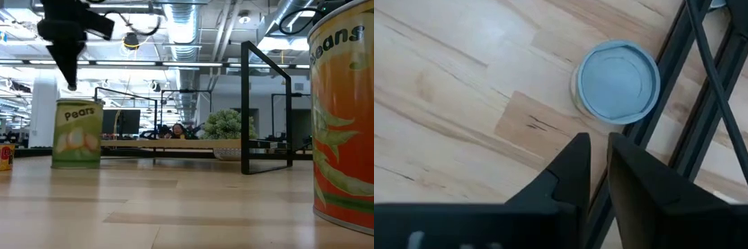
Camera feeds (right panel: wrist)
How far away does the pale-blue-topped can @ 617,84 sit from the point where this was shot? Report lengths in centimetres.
22.6cm

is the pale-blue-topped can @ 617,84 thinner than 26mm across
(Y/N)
N

